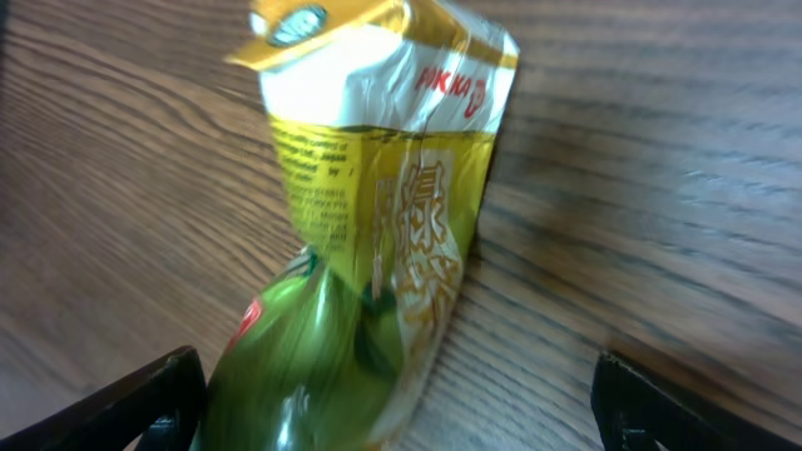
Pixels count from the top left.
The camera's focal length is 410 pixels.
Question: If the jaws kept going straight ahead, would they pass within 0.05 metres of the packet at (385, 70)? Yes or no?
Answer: No.

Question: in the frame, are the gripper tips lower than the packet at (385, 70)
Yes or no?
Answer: Yes.

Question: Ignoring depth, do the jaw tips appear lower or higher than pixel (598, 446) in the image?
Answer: Higher.

